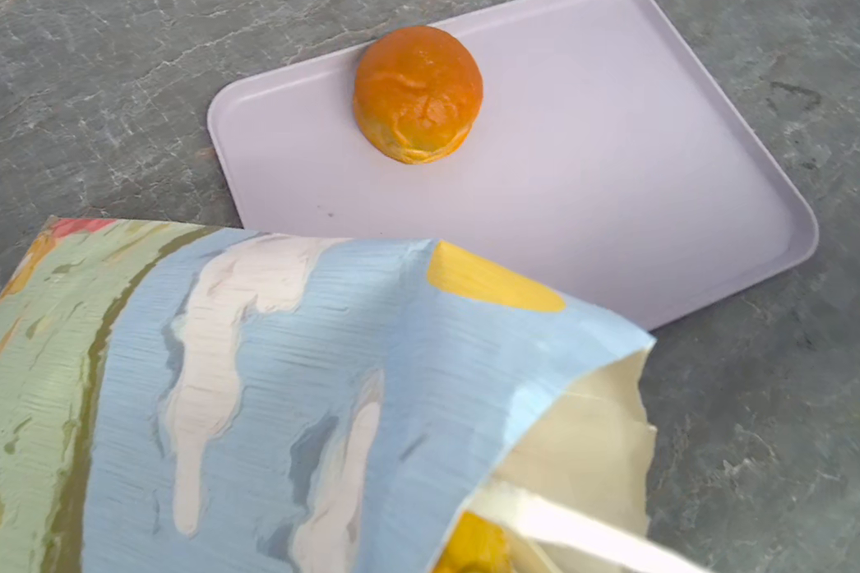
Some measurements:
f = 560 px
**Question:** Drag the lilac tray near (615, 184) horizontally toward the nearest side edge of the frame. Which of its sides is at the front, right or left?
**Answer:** Right.

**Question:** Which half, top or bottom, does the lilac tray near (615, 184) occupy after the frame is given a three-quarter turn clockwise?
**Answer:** Top.

